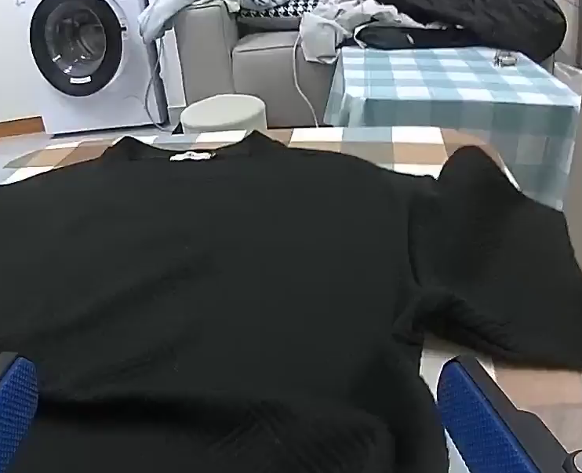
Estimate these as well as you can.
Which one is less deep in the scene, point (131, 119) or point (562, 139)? Point (562, 139).
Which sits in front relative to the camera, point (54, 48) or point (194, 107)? Point (194, 107).
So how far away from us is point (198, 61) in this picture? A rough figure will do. 183 centimetres.
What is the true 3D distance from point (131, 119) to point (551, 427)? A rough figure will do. 234 centimetres.
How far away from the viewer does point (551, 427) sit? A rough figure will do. 25 centimetres.
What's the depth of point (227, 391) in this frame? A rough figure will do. 27 centimetres.
